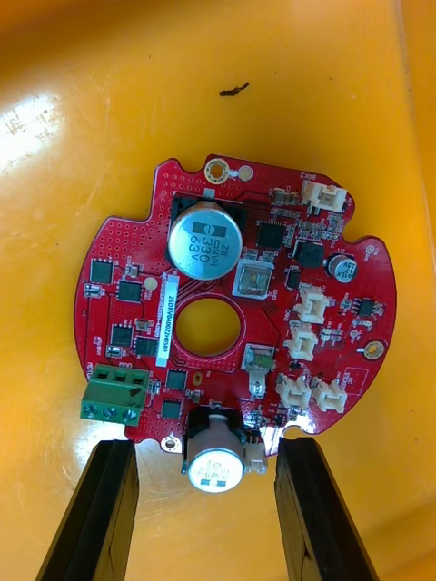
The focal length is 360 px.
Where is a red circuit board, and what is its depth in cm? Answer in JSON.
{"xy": [341, 356], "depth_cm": 10.6}
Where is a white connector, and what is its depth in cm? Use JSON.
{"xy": [333, 198], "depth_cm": 8.6}
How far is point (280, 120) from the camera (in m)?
0.093
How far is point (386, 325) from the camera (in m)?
0.104
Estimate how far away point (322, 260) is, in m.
0.093
